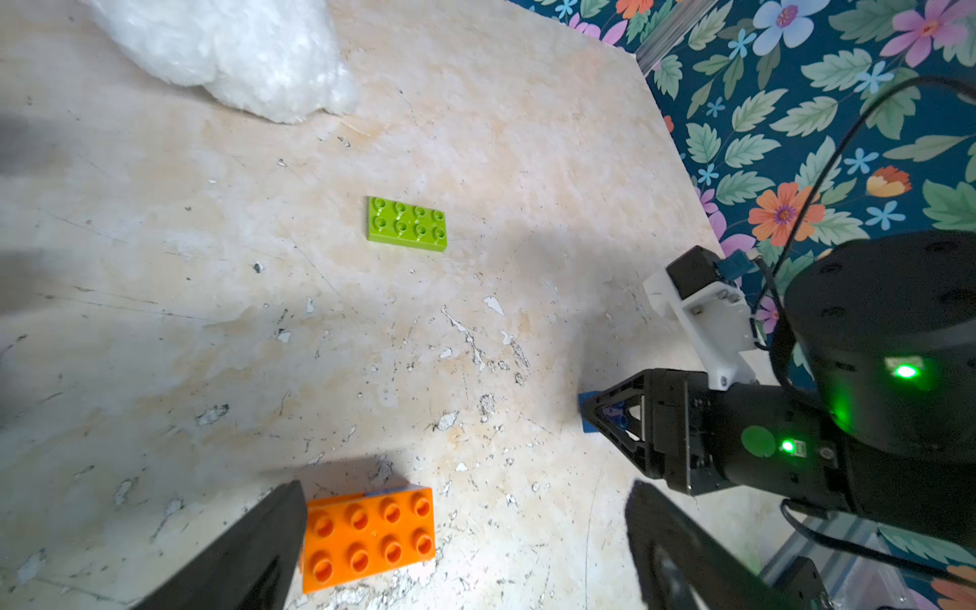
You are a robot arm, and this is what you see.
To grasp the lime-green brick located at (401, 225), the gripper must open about 3 centimetres.
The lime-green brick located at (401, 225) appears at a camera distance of 27 centimetres.
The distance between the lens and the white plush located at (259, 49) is 19 centimetres.
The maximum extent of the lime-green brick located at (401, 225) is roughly 6 centimetres.
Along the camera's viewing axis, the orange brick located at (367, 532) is 17 centimetres out.
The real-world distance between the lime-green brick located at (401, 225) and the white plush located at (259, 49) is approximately 12 centimetres.
